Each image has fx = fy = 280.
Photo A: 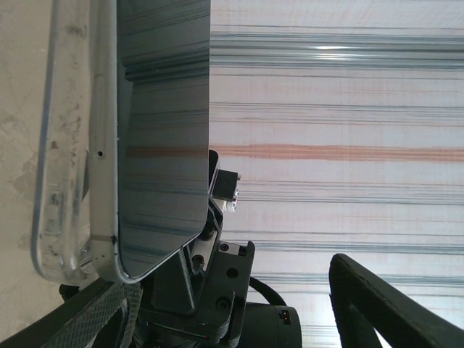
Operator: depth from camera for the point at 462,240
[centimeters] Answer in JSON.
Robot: {"value_cm": 66.2}
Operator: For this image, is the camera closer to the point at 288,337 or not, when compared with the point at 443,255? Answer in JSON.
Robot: {"value": true}
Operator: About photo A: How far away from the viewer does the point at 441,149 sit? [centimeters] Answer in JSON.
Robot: {"value_cm": 68.5}
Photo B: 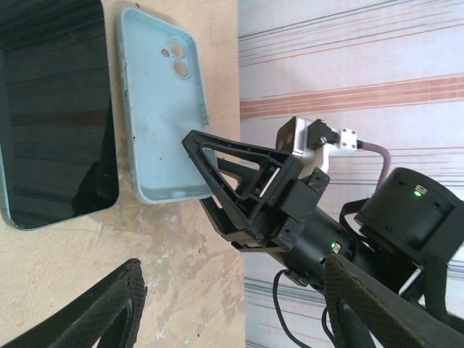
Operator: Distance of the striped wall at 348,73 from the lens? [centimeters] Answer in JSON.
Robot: {"value_cm": 39.2}
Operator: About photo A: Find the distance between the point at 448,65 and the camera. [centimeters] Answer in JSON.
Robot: {"value_cm": 70.0}
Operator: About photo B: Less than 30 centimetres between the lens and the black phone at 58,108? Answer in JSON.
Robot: {"value": true}
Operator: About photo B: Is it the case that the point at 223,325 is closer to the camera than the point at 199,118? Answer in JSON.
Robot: {"value": false}
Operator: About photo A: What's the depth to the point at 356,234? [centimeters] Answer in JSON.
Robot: {"value_cm": 66.7}
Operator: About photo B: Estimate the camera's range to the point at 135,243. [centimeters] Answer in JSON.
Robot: {"value_cm": 23.0}
